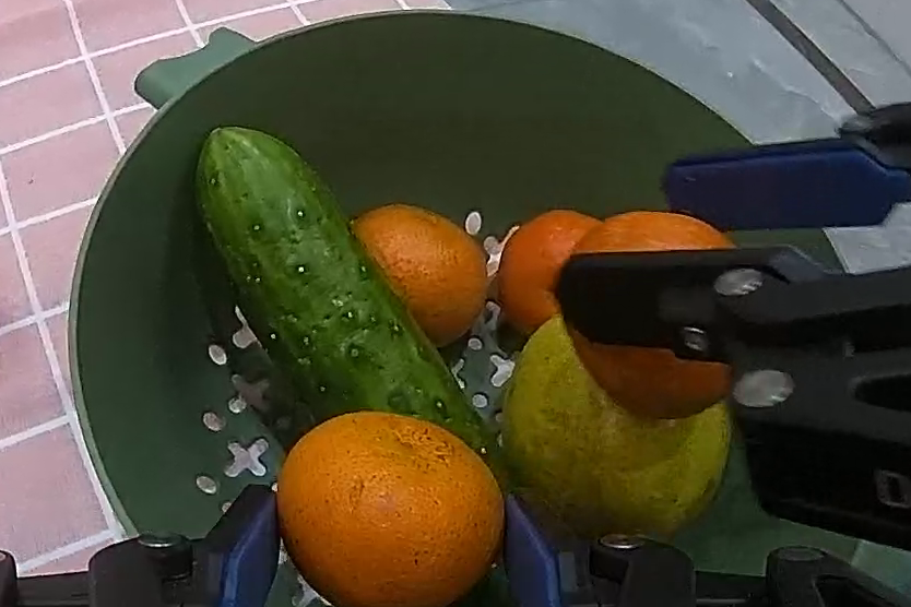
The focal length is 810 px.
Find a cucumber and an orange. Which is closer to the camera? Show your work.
Cucumber: at (320, 286), depth ≈ 19.4 cm
Orange: at (391, 515), depth ≈ 13.3 cm
Comparison: 13.3 < 19.4
Closer: orange
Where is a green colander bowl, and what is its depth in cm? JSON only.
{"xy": [397, 79], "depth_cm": 23.0}
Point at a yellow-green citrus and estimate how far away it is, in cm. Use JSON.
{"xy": [604, 472], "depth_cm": 18.8}
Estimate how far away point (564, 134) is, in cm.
24.6
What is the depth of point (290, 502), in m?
0.141
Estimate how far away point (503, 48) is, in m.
0.232
